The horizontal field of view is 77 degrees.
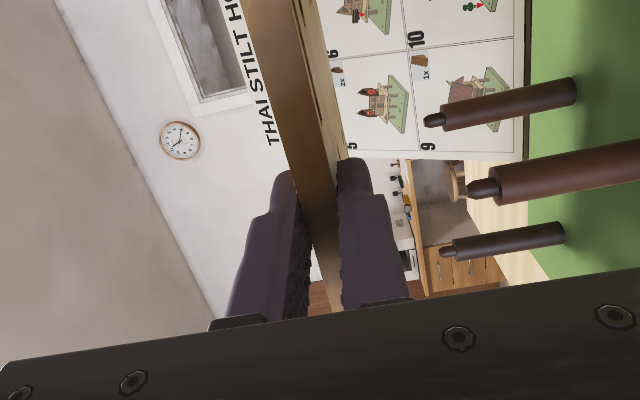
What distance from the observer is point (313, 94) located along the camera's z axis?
0.114 metres

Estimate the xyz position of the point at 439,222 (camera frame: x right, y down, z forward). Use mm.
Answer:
(882, 166, 2957)

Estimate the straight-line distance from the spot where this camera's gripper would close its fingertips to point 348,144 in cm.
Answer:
30.5

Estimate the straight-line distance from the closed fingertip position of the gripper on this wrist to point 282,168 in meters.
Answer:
2.983

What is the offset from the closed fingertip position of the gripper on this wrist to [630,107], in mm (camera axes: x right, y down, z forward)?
(136, -36, 25)

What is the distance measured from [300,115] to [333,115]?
79mm

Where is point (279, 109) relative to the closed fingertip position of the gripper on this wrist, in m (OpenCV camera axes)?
(-0.013, -0.020, -0.040)

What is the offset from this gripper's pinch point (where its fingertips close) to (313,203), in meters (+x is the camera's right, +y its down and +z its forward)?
(-0.004, 0.006, -0.024)

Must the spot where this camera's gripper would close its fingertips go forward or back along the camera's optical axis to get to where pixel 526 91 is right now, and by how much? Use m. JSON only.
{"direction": "forward", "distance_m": 0.069}

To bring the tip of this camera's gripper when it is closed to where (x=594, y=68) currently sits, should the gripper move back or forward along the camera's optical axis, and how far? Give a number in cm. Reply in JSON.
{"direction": "forward", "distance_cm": 4.5}

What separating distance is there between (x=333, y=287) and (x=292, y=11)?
93 mm

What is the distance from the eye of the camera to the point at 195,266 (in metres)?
3.618

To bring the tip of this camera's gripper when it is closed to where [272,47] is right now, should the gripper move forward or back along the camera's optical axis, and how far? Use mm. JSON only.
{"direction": "back", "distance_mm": 49}

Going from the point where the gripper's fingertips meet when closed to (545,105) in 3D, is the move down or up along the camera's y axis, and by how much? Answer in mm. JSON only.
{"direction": "up", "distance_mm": 47}

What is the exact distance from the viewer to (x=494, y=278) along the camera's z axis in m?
2.870

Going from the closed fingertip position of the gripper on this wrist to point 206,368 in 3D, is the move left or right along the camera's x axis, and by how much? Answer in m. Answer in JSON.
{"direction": "left", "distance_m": 0.019}

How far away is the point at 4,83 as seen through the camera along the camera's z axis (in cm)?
206.4

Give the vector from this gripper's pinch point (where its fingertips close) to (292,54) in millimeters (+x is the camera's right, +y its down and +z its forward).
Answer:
(-9, -33, -48)

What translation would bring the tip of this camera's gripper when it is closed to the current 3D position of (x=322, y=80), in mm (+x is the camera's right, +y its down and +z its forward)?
(-1, -43, 8)

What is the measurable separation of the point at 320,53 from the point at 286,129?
3.12 inches
